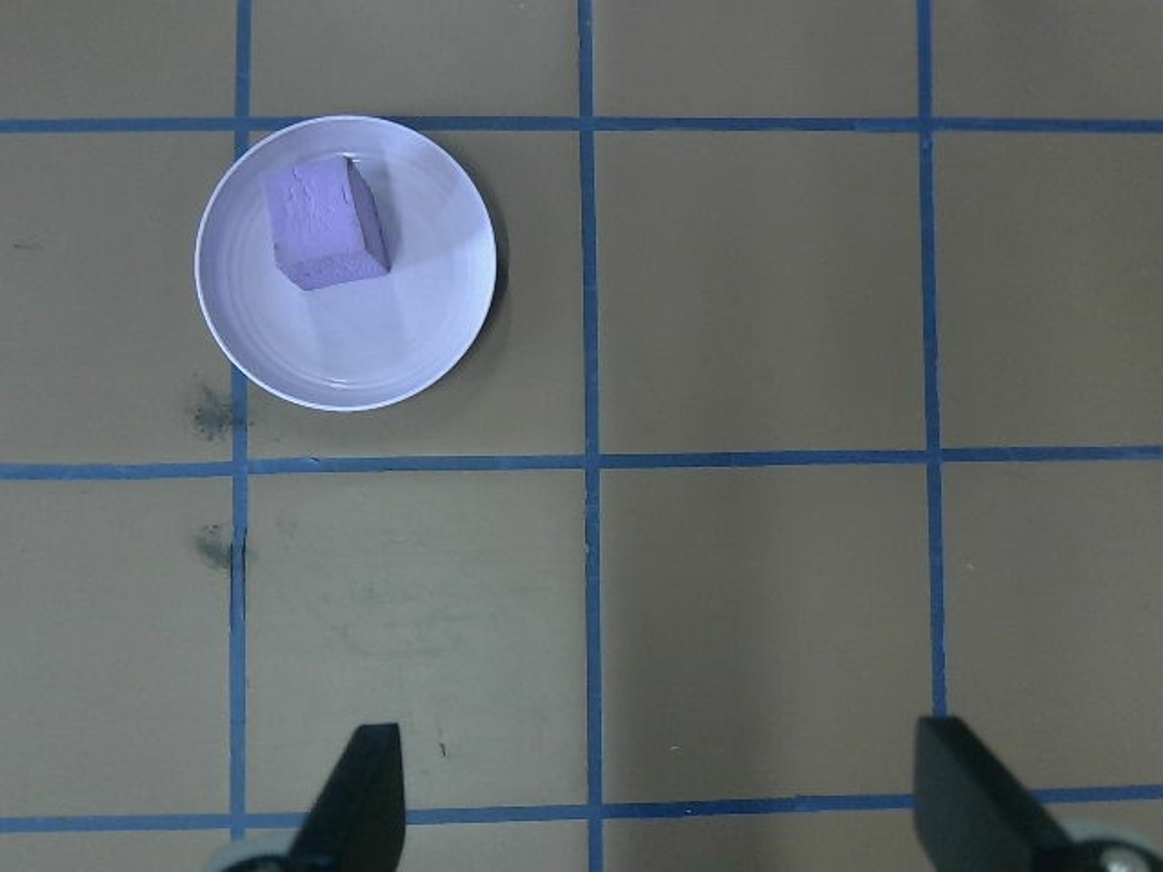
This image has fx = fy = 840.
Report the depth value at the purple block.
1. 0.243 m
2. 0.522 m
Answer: 2. 0.522 m
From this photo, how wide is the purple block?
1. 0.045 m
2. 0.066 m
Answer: 2. 0.066 m
